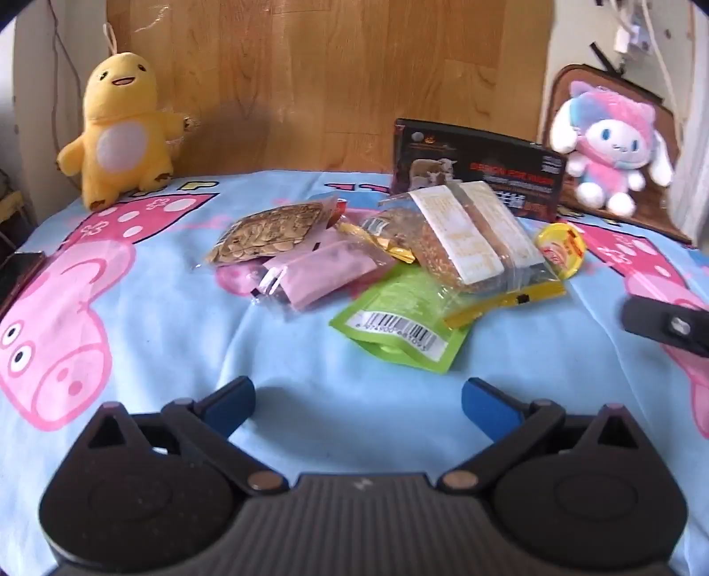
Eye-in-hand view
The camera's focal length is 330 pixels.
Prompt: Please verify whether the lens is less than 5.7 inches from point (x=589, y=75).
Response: no

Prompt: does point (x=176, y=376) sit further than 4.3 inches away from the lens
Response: yes

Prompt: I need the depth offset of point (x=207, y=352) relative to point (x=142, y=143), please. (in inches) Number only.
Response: -6.6

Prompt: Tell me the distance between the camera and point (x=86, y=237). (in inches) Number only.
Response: 10.3

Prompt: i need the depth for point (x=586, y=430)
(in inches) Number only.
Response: 2.8

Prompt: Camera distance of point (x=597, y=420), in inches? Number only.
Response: 2.9

